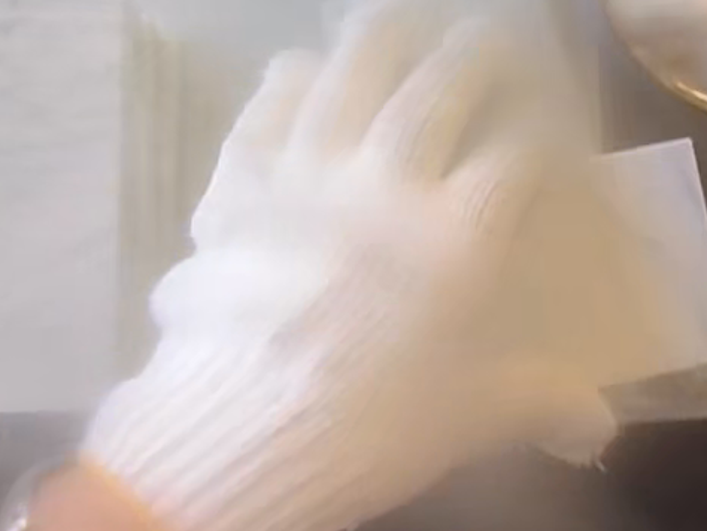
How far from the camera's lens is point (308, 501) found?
0.795ft

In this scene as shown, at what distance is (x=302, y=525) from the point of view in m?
0.24

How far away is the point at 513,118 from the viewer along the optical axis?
290 millimetres

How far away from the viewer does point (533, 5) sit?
316 millimetres

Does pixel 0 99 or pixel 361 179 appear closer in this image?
pixel 361 179

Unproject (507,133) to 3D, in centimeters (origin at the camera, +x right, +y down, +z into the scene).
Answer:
(4.9, -4.2, 28.7)

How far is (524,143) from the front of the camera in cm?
28.8

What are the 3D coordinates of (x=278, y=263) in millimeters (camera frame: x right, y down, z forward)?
(-18, -1, 254)

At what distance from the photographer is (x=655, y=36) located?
356 mm

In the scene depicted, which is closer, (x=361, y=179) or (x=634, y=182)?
(x=361, y=179)

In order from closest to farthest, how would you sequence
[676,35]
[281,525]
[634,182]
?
[281,525]
[634,182]
[676,35]

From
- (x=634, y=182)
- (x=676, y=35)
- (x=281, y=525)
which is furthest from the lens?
(x=676, y=35)

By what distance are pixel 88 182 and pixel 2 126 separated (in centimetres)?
3.7

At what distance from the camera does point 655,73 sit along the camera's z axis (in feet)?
1.19

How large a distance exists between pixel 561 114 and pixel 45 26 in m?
0.20

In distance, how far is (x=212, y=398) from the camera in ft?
0.81

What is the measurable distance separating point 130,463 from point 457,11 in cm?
17.0

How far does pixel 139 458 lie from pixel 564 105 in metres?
0.17

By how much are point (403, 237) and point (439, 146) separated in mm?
35

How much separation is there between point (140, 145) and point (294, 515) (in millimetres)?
183

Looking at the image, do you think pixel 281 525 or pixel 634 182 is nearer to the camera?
pixel 281 525

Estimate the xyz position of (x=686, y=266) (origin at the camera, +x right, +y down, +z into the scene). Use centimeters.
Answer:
(11.2, 0.1, 30.0)

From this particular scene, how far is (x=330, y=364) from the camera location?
0.793 ft
